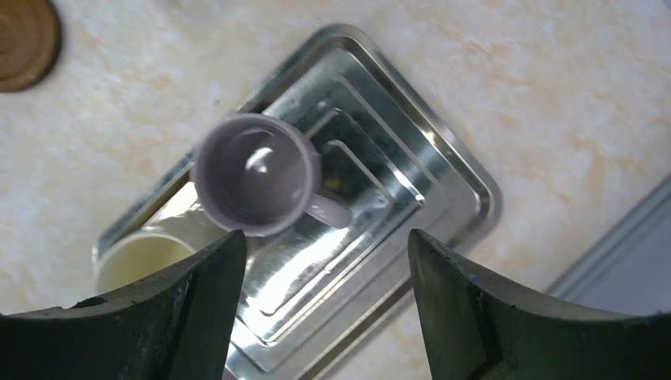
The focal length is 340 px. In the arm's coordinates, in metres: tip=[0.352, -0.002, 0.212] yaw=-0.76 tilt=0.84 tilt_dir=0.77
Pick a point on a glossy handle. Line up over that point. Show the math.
Glossy handle: pixel (324, 210)
Spot straight below the gripper: (321, 215)
Offset right in the picture ≈ 0.003 m
Offset up in the picture ≈ 0.004 m
Picture right, in the arm's axes = (cos(yaw), sin(yaw)) = (cos(-0.76), sin(-0.76)) = (0.725, -0.689)
Picture up, in the arm's axes = (-sin(yaw), cos(yaw)) = (0.689, 0.725)
Move = offset right * picture right + offset up * picture up = 0.003 * (0.725, -0.689) + 0.004 * (0.689, 0.725) = (0.005, 0.001) m
New position = tip + move = (0.352, -0.002) + (0.005, 0.001) = (0.357, -0.001) m
Length of the move = sqrt(0.005^2 + 0.001^2) = 0.005 m
Lined up to begin with (within 0.02 m)? 0.005 < 0.02, so yes
